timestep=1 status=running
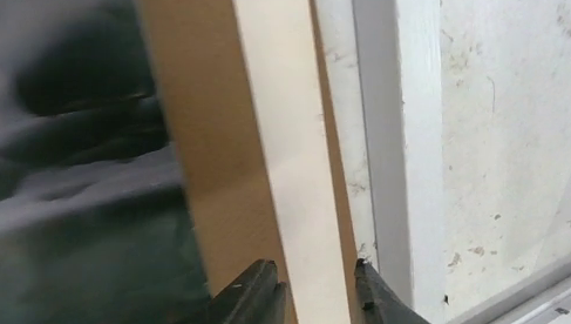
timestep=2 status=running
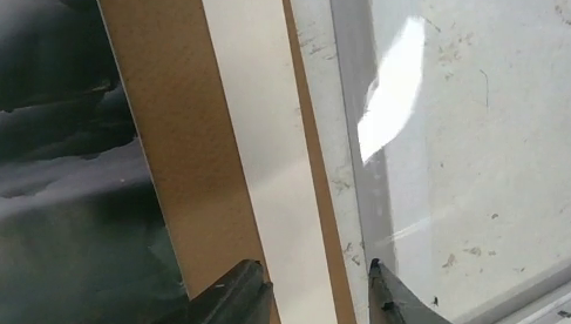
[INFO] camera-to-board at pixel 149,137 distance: 0.167 metres.
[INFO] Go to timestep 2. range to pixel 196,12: 0.161 metres.
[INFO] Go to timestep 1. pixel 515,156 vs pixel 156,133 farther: Pixel 515,156.
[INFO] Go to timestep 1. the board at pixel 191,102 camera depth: 0.168 metres.
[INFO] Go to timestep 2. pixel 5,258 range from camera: 0.160 metres.
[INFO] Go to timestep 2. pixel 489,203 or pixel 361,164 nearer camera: Pixel 361,164.
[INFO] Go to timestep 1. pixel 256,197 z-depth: 0.190 metres.
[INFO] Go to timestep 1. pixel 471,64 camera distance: 0.218 metres.
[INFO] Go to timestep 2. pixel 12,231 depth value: 0.158 metres.
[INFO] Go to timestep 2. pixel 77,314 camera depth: 0.175 metres.
